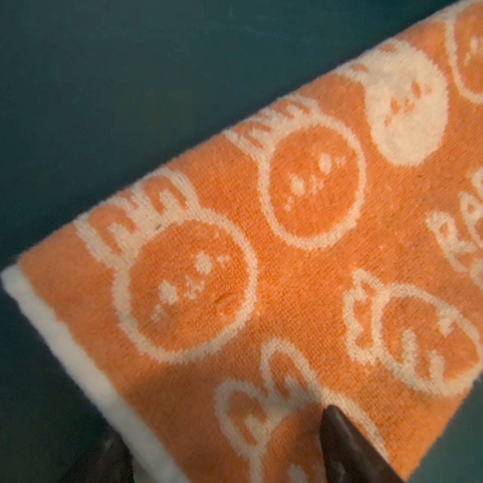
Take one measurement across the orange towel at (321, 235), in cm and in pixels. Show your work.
Actual size ≈ 13.2 cm
Endpoints: (253, 115), (436, 437)
Size in the image = √((436 − 253)² + (437 − 115)²) = 370 px
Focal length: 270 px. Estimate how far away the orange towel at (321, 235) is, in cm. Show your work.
Distance from the camera = focal length × actual size ÷ size in the image = 270 × 13.2 ÷ 370 = 9.6 cm
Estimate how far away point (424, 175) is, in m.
0.12
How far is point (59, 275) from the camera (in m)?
0.08
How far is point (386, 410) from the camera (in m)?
0.10
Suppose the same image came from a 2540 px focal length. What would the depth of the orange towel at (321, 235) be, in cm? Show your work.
Distance from the camera = focal length × actual size ÷ size in the image = 2540 × 13.2 ÷ 370 = 90.6 cm
